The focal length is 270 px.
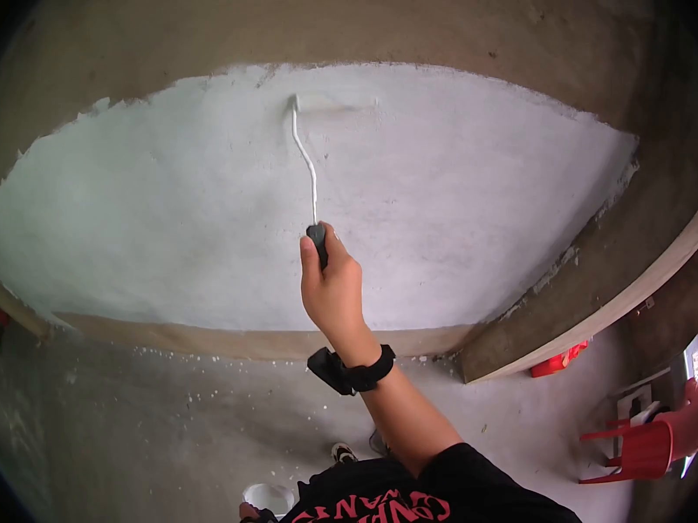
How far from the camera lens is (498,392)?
128.9 cm

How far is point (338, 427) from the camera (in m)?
1.24

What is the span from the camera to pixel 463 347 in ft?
4.49

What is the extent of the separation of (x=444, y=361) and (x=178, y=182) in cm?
154.0

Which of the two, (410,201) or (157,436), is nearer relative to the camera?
(410,201)

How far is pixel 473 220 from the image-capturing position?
20.50 inches

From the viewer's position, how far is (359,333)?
296 millimetres

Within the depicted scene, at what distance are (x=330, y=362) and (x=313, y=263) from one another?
12.2cm

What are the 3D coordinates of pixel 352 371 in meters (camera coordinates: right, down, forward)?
(0.003, 0.127, 0.290)

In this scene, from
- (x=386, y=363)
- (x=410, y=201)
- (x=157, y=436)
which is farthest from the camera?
(x=157, y=436)

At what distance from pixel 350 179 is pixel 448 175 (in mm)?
169

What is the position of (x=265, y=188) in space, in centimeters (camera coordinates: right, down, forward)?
(-14.7, -12.9, 44.7)

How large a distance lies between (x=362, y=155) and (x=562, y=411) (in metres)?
2.12

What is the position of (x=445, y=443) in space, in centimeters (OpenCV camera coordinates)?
(12.5, 23.6, 27.2)

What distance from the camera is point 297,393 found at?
139.2 cm

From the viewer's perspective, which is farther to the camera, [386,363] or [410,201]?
[410,201]

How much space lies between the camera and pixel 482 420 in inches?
48.67

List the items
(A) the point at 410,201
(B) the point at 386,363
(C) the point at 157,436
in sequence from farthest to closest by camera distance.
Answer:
(C) the point at 157,436 → (A) the point at 410,201 → (B) the point at 386,363

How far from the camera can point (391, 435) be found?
289mm

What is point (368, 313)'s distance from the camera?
0.88 m

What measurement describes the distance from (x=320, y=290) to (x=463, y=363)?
1.39 meters

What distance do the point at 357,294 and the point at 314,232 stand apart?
0.09 m
